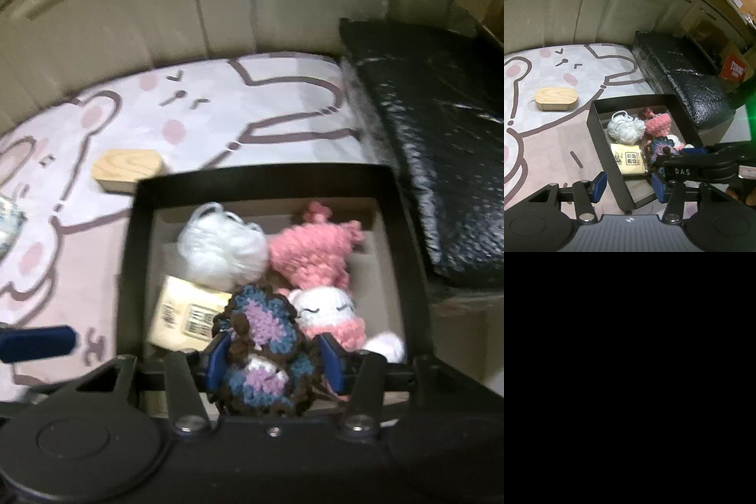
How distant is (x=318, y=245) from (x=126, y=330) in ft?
0.468

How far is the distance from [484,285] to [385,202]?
0.102m

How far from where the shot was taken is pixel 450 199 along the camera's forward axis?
17.0 cm

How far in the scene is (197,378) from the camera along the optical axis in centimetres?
9.6

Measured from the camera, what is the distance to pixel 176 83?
0.352 meters

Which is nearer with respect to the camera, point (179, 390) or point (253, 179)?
point (179, 390)

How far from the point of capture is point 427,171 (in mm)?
181

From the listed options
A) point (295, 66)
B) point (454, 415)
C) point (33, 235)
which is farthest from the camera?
point (295, 66)

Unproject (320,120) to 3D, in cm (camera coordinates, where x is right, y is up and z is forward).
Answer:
(7.5, 15.1, 30.0)

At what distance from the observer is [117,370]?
81 millimetres

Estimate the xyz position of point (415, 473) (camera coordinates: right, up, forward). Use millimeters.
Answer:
(28, -39, 33)

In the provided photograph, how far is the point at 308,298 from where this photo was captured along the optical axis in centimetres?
17.7

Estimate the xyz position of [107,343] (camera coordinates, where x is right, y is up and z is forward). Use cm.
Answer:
(-13.2, -7.9, 22.7)

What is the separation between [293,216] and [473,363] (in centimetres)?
37.0

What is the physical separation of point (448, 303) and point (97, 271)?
31.3cm

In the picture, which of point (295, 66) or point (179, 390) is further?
point (295, 66)

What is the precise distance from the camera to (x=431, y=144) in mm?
186

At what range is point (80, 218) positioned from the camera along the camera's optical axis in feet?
0.935

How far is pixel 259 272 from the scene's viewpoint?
0.210 m

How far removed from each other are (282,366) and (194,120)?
0.994ft

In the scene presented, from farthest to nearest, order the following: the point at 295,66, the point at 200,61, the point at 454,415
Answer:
the point at 200,61 → the point at 295,66 → the point at 454,415

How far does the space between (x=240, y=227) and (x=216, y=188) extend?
1.59 inches

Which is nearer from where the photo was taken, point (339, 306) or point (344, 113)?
point (339, 306)
